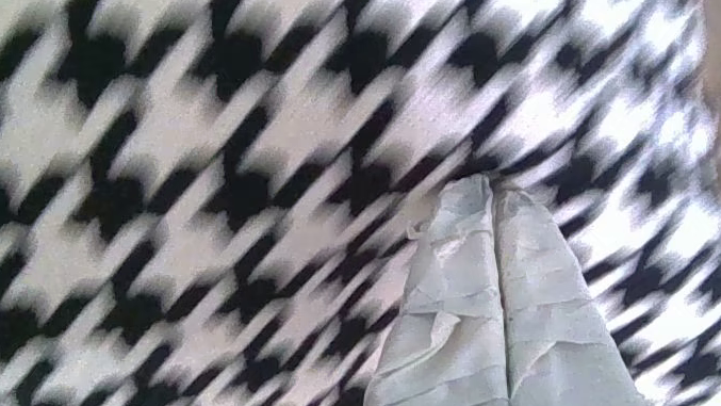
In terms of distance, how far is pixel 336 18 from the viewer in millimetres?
126

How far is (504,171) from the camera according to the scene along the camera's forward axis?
134 mm

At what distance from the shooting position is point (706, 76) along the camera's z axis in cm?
33.5

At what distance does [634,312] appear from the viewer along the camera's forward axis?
0.143 metres

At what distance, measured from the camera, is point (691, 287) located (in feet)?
0.468
